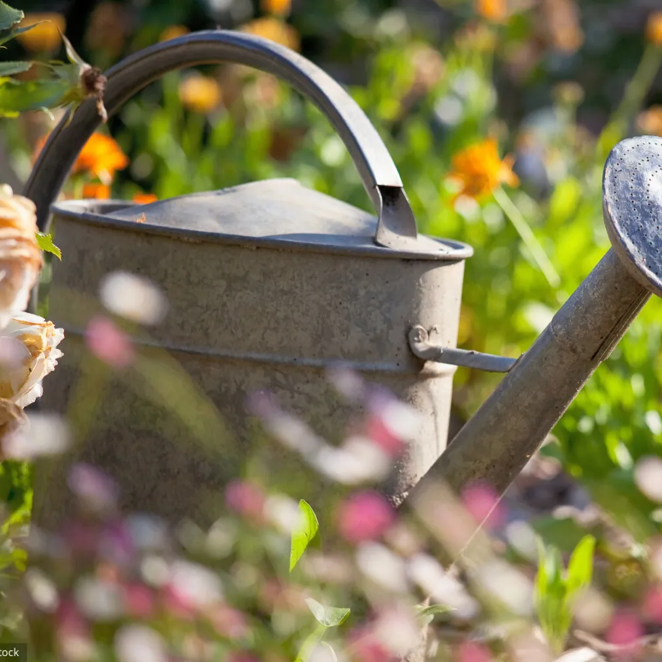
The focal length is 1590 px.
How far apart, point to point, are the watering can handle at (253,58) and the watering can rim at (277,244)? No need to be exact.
about 12 centimetres
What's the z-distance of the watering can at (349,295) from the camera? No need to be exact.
about 87 centimetres
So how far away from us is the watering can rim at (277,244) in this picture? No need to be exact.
about 85 centimetres
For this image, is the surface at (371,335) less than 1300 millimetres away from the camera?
yes
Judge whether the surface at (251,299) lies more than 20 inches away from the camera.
yes
